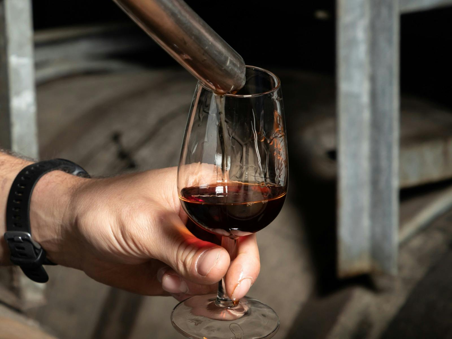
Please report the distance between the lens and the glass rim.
17.3 inches
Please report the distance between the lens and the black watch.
20.8 inches
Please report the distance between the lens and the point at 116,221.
18.8 inches
